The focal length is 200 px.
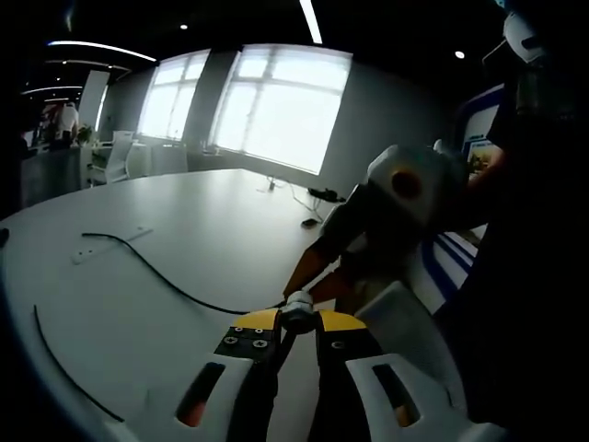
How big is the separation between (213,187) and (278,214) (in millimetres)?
478

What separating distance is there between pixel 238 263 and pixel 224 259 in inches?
1.70

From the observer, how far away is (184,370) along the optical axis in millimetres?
188

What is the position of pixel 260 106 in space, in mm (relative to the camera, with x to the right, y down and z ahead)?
(-535, -1690, 2413)

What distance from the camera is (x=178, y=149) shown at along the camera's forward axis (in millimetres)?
1601

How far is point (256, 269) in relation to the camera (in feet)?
1.641

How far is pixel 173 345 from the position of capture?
0.219 m

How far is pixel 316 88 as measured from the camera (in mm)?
2141

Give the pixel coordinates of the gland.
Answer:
[296,310]

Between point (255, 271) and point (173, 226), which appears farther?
point (173, 226)

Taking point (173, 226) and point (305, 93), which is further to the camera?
point (305, 93)

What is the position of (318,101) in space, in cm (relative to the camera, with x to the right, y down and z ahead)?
(27.4, -159.7, 219.0)

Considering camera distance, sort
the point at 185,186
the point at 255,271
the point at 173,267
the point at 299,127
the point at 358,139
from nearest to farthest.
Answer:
1. the point at 173,267
2. the point at 255,271
3. the point at 185,186
4. the point at 358,139
5. the point at 299,127

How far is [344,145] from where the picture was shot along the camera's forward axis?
2173mm

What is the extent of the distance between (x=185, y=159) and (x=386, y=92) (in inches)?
96.75

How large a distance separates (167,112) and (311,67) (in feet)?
9.721

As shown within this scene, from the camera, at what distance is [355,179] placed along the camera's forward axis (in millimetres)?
2241

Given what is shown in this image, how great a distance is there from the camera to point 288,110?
2.331 m
